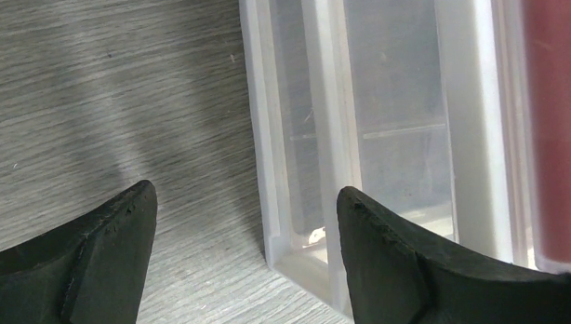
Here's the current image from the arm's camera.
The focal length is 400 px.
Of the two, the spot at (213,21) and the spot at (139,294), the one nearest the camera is the spot at (139,294).
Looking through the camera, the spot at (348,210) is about 133 mm away.
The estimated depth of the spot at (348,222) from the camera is 133 mm.
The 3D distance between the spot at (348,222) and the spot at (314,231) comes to 96 mm.
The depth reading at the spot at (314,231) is 227 mm.
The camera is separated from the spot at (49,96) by 173 mm.
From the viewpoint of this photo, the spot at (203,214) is 208 mm away.
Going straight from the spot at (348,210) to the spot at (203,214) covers 99 mm.
